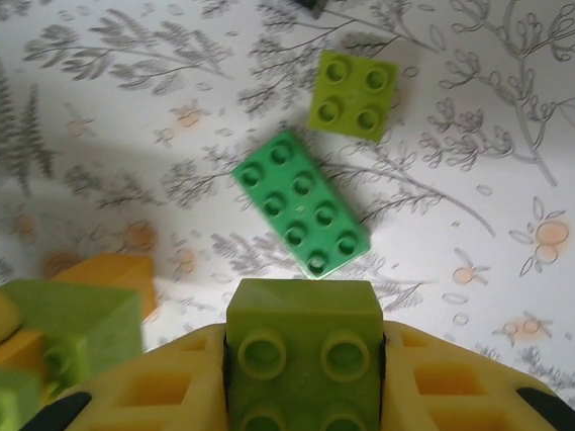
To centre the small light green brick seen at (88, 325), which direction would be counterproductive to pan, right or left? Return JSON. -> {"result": "right"}
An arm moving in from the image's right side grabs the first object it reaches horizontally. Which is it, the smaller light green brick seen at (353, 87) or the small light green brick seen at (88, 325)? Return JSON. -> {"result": "the smaller light green brick"}
